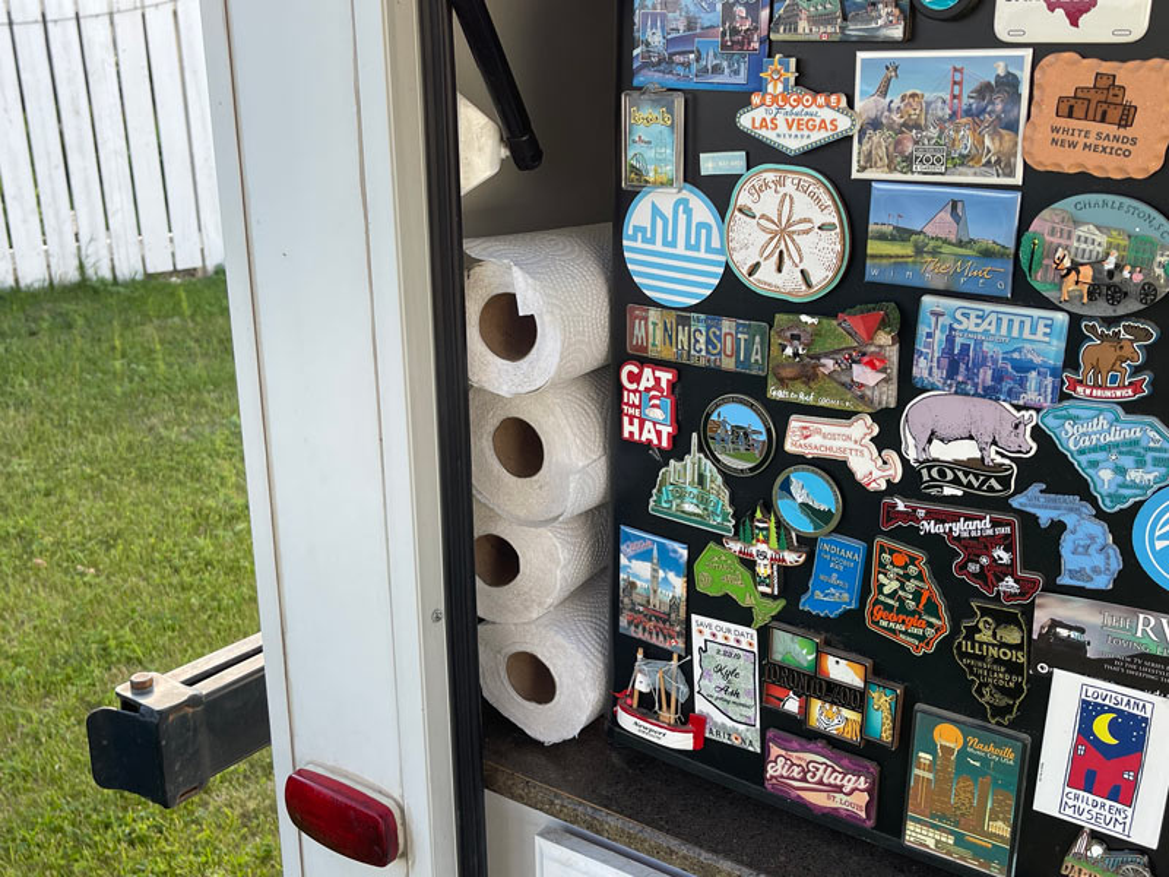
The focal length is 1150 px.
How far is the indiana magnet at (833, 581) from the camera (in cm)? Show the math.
Edges: (845, 537), (825, 617)
Actual size ≈ 6.6 cm
Size in pixels = sqrt((845 - 825)^2 + (617 - 537)^2) = 82 px
Depth = focal length * actual size / size in pixels = 1150 * 6.6 / 82 = 92.6 cm
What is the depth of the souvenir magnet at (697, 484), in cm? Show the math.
Edges: (696, 431), (696, 527)
Actual size ≈ 8.2 cm
Size in pixels = 527 - 431 = 96 px
Depth = focal length * actual size / size in pixels = 1150 * 8.2 / 96 = 98.2 cm
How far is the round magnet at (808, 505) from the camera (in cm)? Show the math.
Edges: (807, 465), (807, 537)
Actual size ≈ 5.7 cm
Size in pixels = 537 - 465 = 72 px
Depth = focal length * actual size / size in pixels = 1150 * 5.7 / 72 = 91.0 cm
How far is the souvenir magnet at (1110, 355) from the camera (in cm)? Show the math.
Edges: (1063, 375), (1152, 375)
Actual size ≈ 5.9 cm
Size in pixels = 1152 - 1063 = 89 px
Depth = focal length * actual size / size in pixels = 1150 * 5.9 / 89 = 76.2 cm
